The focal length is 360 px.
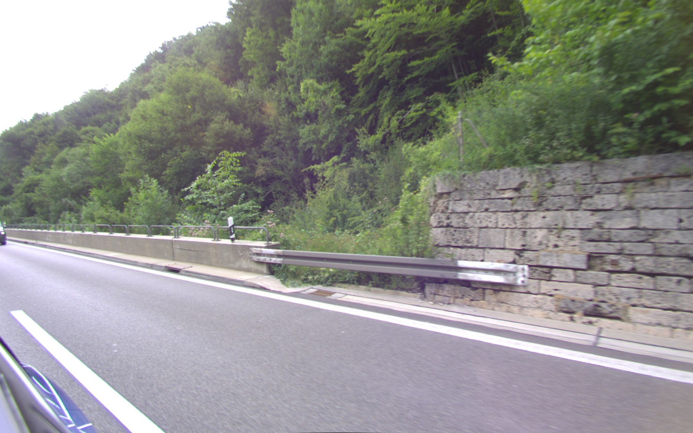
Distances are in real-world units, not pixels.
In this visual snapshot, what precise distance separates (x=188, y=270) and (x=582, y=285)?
896 cm

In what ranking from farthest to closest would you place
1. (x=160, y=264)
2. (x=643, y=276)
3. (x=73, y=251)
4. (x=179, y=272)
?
(x=73, y=251), (x=160, y=264), (x=179, y=272), (x=643, y=276)

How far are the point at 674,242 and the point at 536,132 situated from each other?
2.41m

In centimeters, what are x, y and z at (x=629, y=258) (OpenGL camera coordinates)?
(369, -53, -460)

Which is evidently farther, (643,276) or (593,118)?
(593,118)

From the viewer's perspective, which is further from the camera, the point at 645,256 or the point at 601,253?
the point at 601,253

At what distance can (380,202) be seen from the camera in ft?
45.6

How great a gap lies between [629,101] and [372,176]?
37.3 ft

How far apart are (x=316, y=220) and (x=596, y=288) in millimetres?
8900

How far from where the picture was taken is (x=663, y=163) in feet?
15.4

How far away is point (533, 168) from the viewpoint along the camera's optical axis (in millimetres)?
5710

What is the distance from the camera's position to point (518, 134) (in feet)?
20.9

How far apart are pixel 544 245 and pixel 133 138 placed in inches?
1158

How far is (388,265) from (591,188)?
3.34 metres

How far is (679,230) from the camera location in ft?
14.4

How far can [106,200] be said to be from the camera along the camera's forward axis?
3610cm

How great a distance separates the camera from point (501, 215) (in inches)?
231

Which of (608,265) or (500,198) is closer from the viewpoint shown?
(608,265)

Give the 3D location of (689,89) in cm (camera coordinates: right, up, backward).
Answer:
(453, 158, -468)

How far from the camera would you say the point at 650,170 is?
187 inches

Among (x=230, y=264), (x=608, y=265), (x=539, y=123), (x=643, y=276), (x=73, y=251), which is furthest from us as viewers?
(x=73, y=251)

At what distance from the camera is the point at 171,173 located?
2506 centimetres

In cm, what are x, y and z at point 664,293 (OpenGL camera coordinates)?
(391, -92, -435)
